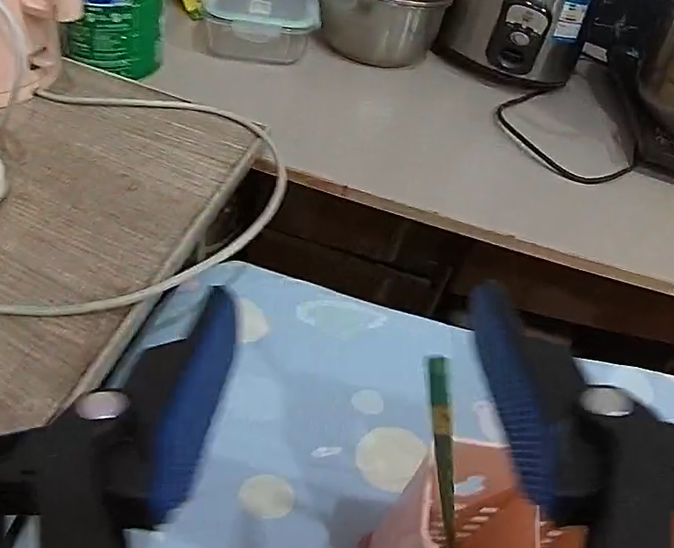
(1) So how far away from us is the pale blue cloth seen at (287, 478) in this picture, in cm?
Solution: Roughly 36.4 centimetres.
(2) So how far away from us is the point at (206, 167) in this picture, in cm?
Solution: Roughly 46.9 centimetres.
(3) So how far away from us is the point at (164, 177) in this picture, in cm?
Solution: Roughly 44.9 centimetres.
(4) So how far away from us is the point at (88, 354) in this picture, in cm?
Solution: Roughly 32.6 centimetres.
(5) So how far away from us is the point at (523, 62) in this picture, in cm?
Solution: Roughly 70.0 centimetres.
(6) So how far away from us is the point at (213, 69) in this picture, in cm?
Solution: Roughly 63.2 centimetres.
